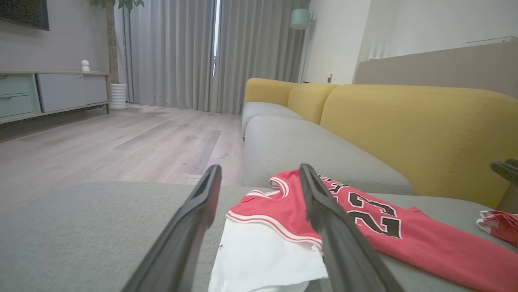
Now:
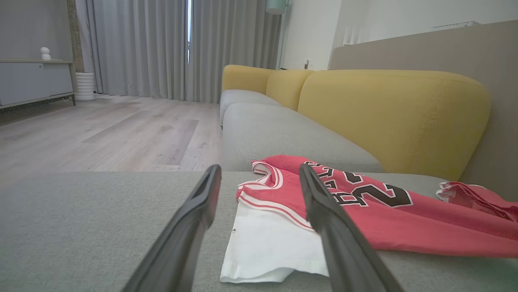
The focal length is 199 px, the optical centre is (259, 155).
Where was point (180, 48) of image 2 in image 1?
[207, 62]
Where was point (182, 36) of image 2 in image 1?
[209, 51]
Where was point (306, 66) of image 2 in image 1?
[329, 80]
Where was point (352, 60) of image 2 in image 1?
[378, 74]
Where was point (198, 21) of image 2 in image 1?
[225, 37]
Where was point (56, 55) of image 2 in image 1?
[95, 67]
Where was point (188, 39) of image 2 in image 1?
[214, 54]
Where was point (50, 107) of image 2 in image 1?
[86, 115]
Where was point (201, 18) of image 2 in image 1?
[227, 34]
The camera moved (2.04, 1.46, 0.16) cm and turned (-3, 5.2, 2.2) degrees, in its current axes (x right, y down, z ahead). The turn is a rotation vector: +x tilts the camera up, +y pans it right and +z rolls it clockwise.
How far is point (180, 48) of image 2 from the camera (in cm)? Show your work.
In image 1: (207, 62)
Lens distortion: small
Corrected for the turn = (207, 62) rotated by (3, -5.2, -2.2) degrees = (181, 48)
Parallax in x = 181 - 180 = 1 px, too small to triangulate
Depth by eye ≈ 312.1 cm
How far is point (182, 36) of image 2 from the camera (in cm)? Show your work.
In image 1: (209, 51)
Lens distortion: small
Corrected for the turn = (209, 51) rotated by (3, -5.2, -2.2) degrees = (183, 37)
Parallax in x = 183 - 182 = 1 px, too small to triangulate
Depth by eye ≈ 306.5 cm
